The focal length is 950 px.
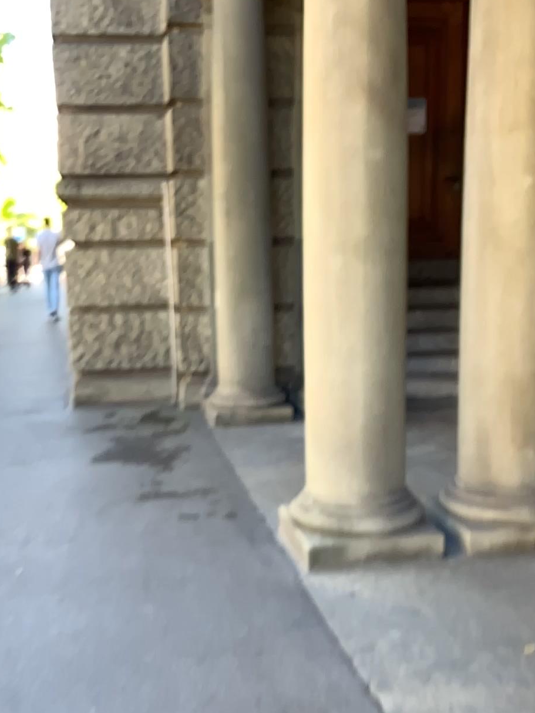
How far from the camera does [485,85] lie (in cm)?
384

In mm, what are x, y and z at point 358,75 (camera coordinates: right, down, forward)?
(343, -1061, 3679)

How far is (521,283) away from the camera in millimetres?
3865

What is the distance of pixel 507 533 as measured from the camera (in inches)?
154

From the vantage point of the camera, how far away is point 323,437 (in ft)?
12.7

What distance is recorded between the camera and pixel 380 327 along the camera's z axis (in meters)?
3.84

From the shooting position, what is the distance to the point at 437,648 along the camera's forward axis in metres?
3.03

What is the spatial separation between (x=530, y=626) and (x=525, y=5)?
2.34 meters

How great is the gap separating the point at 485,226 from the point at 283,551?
159cm

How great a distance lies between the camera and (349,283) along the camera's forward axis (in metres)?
3.76

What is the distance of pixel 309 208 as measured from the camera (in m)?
3.74

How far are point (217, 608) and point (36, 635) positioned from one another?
652 millimetres

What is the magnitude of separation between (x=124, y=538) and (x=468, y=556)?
1527mm

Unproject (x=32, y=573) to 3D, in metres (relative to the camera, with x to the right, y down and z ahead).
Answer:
(-0.97, 0.90, 3.87)

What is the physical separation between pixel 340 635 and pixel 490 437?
4.16 ft

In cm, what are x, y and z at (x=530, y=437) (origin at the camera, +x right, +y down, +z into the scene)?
(109, 34, 395)

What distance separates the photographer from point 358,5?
12.0 feet
